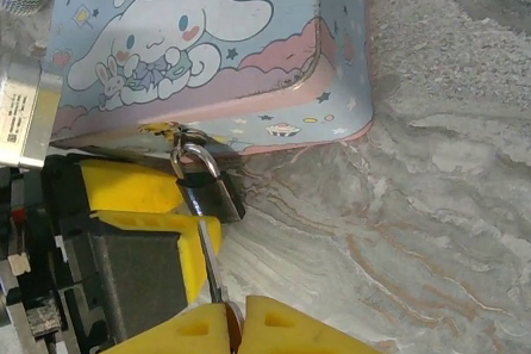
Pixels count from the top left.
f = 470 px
Prompt: What's the actual width across the padlock at [208, 192] in centimetres?
Response: 2.4 cm

Prompt: distance from camera to the padlock at [208, 192] in centimetres?
Response: The padlock at [208, 192] sits about 24.0 cm away.

